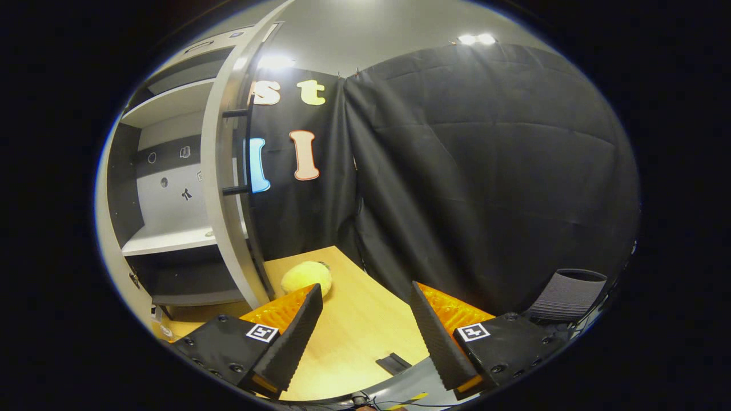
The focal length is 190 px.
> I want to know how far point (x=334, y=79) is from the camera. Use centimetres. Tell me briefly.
The estimated depth of point (x=334, y=79) from the camera is 97.4 centimetres.
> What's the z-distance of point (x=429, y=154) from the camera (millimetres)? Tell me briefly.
Measured from the camera, point (x=429, y=154) is 711 millimetres away.
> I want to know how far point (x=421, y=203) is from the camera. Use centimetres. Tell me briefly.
The range from the camera to point (x=421, y=203) is 79.1 centimetres.
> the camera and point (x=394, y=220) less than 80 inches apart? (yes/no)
Yes.
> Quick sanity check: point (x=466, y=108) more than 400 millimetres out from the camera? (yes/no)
Yes.
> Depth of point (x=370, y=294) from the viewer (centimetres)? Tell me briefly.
The distance from the camera to point (x=370, y=294) is 58.5 centimetres.
